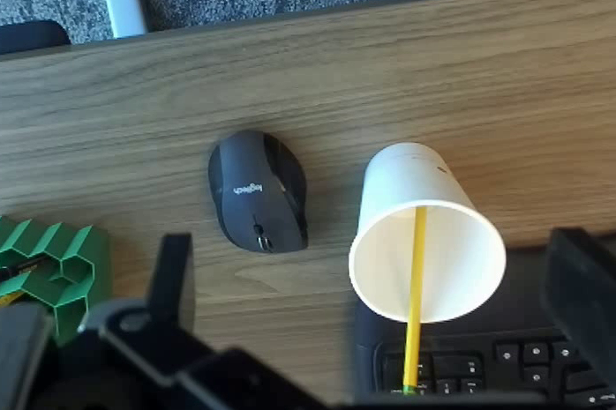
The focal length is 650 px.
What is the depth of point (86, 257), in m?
0.507
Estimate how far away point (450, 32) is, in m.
0.429
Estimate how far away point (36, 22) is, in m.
0.498
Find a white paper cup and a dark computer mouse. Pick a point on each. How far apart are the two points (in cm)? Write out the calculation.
White paper cup: pixel (410, 180), depth ≈ 40.5 cm
Dark computer mouse: pixel (258, 182), depth ≈ 45.2 cm
Difference in the image plane ≈ 9.5 cm
Depth difference = 45.2 − 40.5 = 4.7 cm
Straight-line distance = √(difference in the image plane² + depth difference²) = √(9.5² + 4.7²) = 10.6 cm
